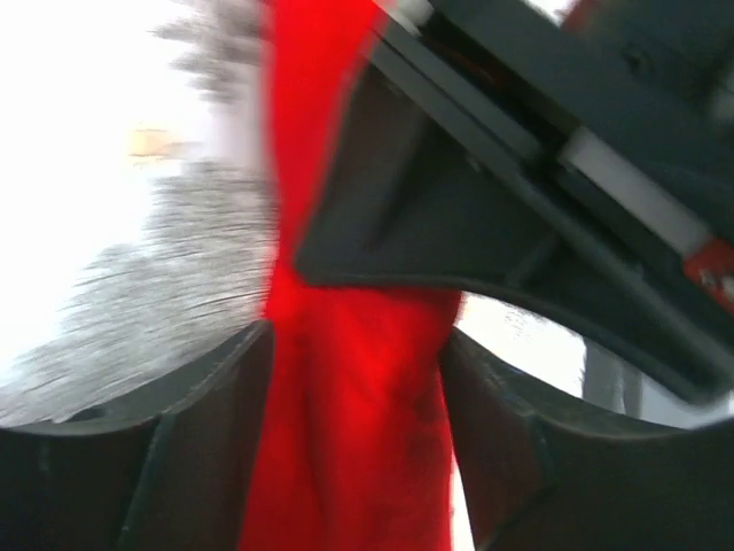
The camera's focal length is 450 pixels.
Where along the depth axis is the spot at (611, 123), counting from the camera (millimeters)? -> 75 mm
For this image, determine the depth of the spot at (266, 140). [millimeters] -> 164 mm
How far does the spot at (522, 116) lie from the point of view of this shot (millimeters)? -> 89 mm
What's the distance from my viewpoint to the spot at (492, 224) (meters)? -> 0.105 m
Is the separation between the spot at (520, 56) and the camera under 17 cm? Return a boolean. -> true
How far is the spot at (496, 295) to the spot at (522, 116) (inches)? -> 1.5 in
